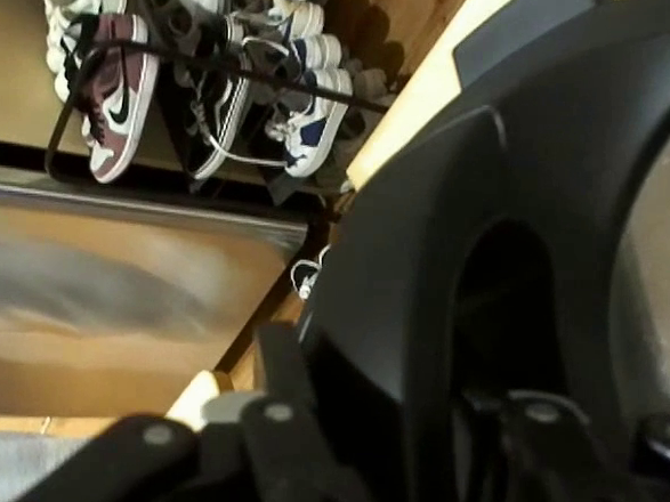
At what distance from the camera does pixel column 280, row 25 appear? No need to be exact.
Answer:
1.6 m
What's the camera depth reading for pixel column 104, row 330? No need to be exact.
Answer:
1.9 m
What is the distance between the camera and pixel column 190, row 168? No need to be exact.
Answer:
1.7 m
